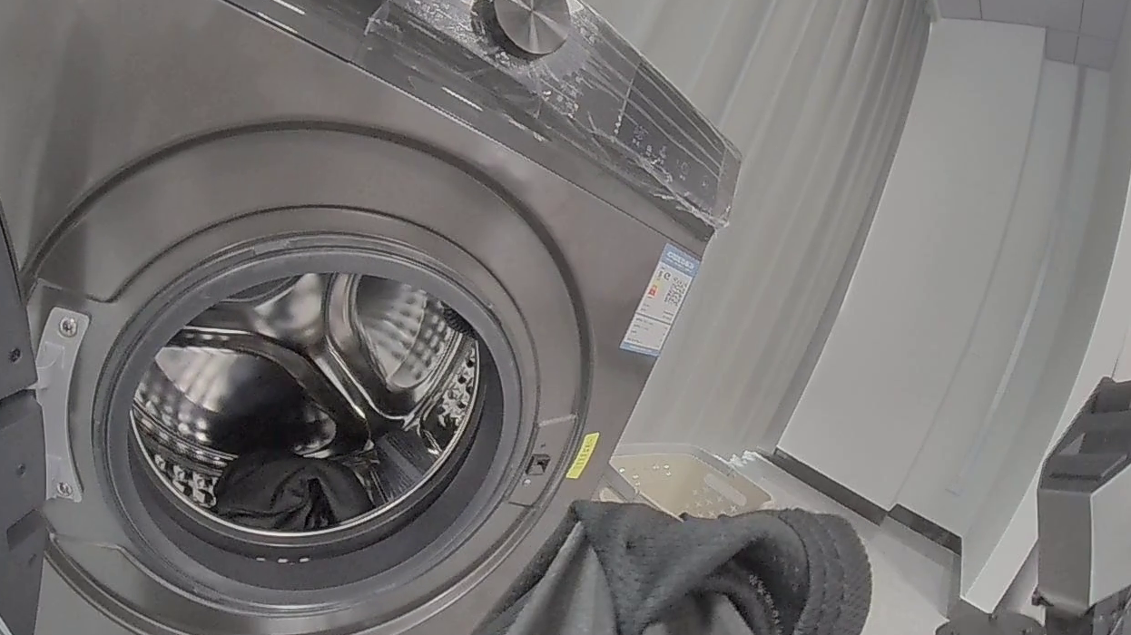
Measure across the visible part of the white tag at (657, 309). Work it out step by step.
Actual size ≈ 11.1 cm
Endpoints: (638, 352), (684, 252)
Size in pixels = √((684 − 638)² + (352 − 252)²) = 110 px
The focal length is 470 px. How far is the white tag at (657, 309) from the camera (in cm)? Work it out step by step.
Depth = focal length × actual size ÷ size in pixels = 470 × 11.1 ÷ 110 = 47.4 cm
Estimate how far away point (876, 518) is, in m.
2.037
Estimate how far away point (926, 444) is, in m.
2.076
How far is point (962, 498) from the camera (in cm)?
192.0
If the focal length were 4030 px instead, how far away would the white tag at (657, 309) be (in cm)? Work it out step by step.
Depth = focal length × actual size ÷ size in pixels = 4030 × 11.1 ÷ 110 = 406.7 cm
